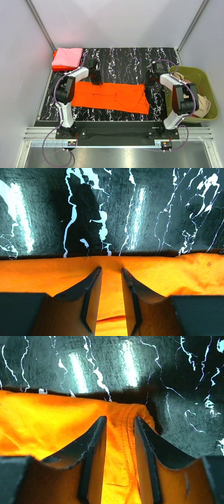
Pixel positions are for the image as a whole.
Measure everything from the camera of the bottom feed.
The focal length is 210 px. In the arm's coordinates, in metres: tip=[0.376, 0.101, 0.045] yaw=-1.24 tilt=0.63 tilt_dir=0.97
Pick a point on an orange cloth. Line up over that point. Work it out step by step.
Orange cloth: pixel (16, 418)
Spot straight below the gripper: (120, 420)
Offset right in the picture: about -0.147 m
Offset up in the picture: about -0.040 m
Picture right, in the arm's axes = (cos(yaw), sin(yaw)) = (cos(-1.24), sin(-1.24)) = (0.325, -0.946)
Picture up, in the arm's axes = (-sin(yaw), cos(yaw)) = (0.946, 0.325)
Move = offset right * picture right + offset up * picture up = -0.147 * (0.325, -0.946) + (-0.040) * (0.946, 0.325) = (-0.086, 0.126) m
Target = tip + move = (0.376, 0.101) + (-0.086, 0.126) = (0.290, 0.227) m
Distance to move = sqrt((-0.086)^2 + 0.126^2) = 0.153 m
Lined up already (within 0.02 m)? 0.153 >= 0.02, so no
